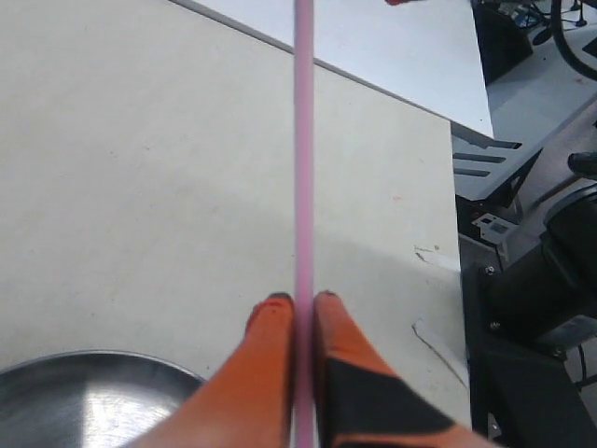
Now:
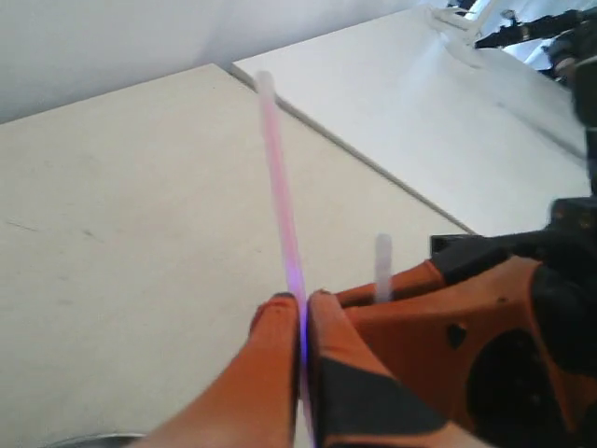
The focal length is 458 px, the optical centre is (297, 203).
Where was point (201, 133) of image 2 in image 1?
[45, 30]
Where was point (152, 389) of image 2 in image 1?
[62, 305]
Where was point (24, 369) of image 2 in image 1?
out of view
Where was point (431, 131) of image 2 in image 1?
out of view
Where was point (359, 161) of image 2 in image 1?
[239, 28]
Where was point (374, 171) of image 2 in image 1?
[258, 37]
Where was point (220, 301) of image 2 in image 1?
[116, 204]
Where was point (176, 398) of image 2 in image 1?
[92, 305]
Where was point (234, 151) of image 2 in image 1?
[91, 43]
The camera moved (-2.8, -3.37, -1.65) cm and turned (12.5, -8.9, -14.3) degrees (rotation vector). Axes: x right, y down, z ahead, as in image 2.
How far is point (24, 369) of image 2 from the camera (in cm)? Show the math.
Same point in image 1: out of view, so can't triangulate
Depth: about 33.3 cm
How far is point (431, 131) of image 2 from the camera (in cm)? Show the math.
Same point in image 1: out of view, so can't triangulate
Depth: about 83.9 cm
